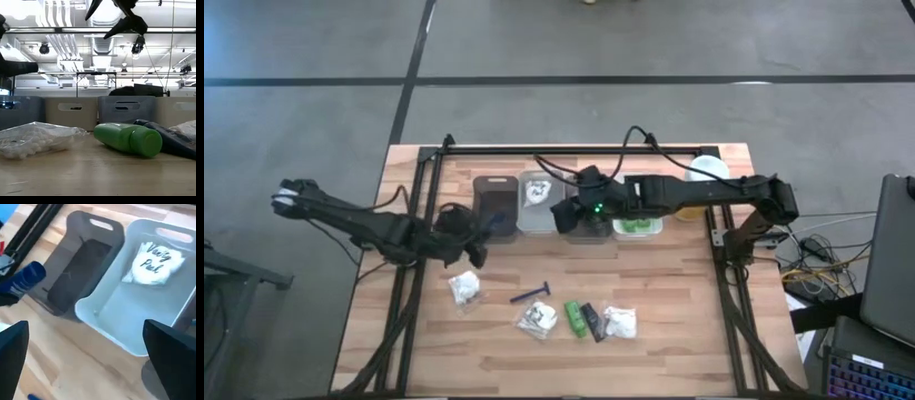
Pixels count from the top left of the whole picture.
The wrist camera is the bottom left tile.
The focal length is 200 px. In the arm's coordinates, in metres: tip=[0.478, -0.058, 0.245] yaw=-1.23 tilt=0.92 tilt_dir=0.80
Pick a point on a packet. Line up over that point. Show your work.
Packet: pixel (149, 264)
Going straight down, the gripper lands at: (161, 369)
Error right in the picture ~ 0.015 m (measured parallel to the ground, though from here the point appears left of the landing spot)
Error up in the picture ~ 0.163 m
Picture right, in the arm's axes = (cos(yaw), sin(yaw)) = (cos(-1.23), sin(-1.23)) = (0.334, -0.942)
Picture up, in the arm's axes = (-sin(yaw), cos(yaw)) = (0.942, 0.334)
Move = error right * picture right + error up * picture up = 0.015 * (0.334, -0.942) + 0.163 * (0.942, 0.334) = (0.159, 0.040) m
Target = tip + move = (0.478, -0.058) + (0.159, 0.040) = (0.637, -0.018) m
Length of the move = sqrt(0.159**2 + 0.040**2) = 0.164 m
Lined up already (within 0.02 m)? 0.164 >= 0.02, so no
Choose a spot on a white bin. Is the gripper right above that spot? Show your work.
White bin: pixel (165, 304)
Going straight down, the gripper lands at: (161, 369)
Error right in the picture ~ 0.023 m
Error up in the picture ~ 0.102 m
Picture right, in the arm's axes = (cos(yaw), sin(yaw)) = (cos(-1.23), sin(-1.23)) = (0.334, -0.942)
Picture up, in the arm's axes = (-sin(yaw), cos(yaw)) = (0.942, 0.334)
Move = error right * picture right + error up * picture up = 0.023 * (0.334, -0.942) + 0.102 * (0.942, 0.334) = (0.104, 0.012) m
Target = tip + move = (0.478, -0.058) + (0.104, 0.012) = (0.582, -0.046) m
Length of the move = sqrt(0.104**2 + 0.012**2) = 0.105 m
Lined up (within 0.02 m)? 0.105 >= 0.02, so no
